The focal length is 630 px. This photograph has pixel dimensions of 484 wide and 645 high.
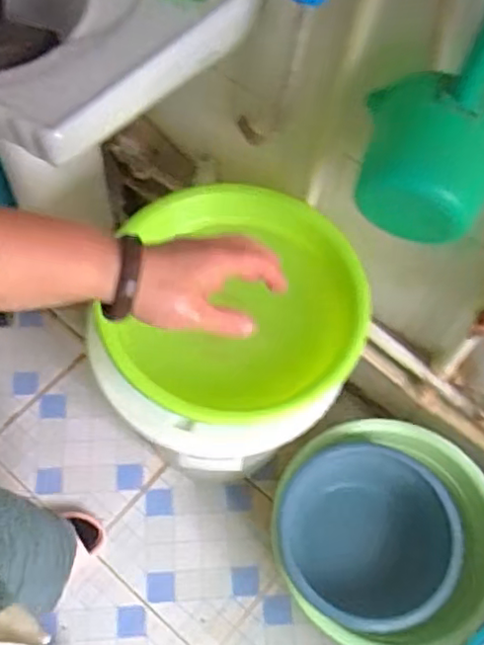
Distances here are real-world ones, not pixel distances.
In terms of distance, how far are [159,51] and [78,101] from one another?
0.348 feet

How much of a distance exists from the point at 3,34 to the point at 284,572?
2.887ft

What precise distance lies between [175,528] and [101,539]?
0.138 meters

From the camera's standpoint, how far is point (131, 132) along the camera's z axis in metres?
1.119

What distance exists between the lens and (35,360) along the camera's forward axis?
4.344ft

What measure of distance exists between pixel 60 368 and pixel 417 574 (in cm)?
79.2

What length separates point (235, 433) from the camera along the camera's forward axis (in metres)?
0.869

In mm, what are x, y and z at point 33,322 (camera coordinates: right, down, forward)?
(-448, 1, 1353)

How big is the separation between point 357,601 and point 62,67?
2.811ft

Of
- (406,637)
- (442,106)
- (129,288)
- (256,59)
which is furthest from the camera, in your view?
(406,637)

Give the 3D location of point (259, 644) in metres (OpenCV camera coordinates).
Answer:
(0.031, 0.575, 1.096)

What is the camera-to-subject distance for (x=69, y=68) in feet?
2.323

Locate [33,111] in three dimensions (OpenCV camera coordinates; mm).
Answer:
(-217, -219, 670)

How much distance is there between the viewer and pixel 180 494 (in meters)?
1.210

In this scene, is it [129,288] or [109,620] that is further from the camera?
[109,620]

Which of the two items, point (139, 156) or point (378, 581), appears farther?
point (139, 156)

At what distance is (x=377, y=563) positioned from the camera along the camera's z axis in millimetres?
1005

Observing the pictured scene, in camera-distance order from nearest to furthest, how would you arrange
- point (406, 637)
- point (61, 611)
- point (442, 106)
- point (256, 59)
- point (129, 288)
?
1. point (129, 288)
2. point (442, 106)
3. point (256, 59)
4. point (406, 637)
5. point (61, 611)

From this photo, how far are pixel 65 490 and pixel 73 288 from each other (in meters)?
0.892

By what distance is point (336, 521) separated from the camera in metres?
1.057

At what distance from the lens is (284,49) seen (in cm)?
82.3

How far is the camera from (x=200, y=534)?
1.178 metres

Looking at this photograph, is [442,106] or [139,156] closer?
[442,106]
